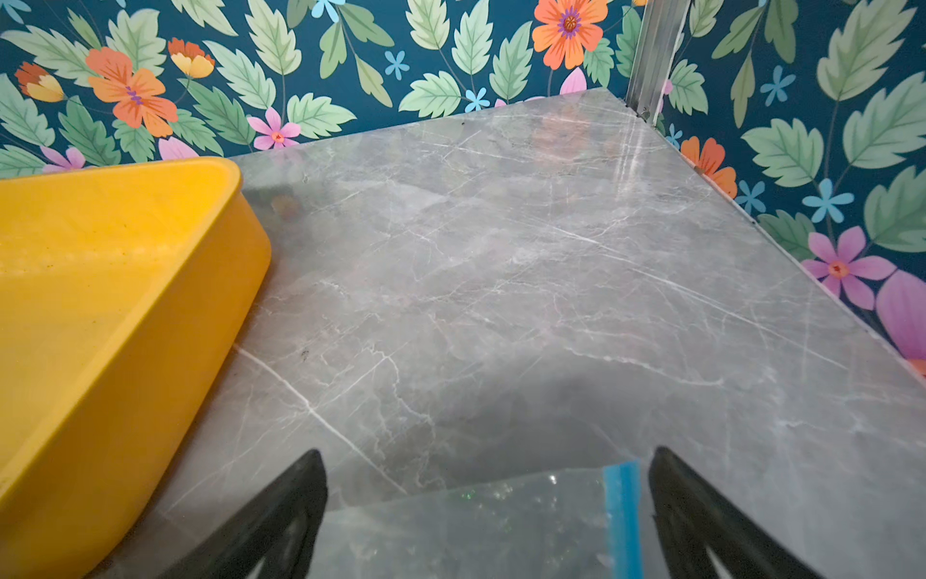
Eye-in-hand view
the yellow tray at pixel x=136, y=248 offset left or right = 11.3 inches left
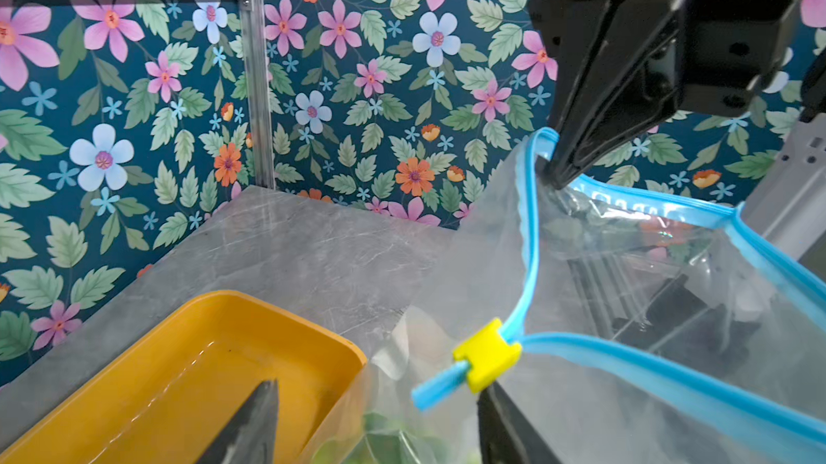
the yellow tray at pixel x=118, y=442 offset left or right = 10.6 inches left
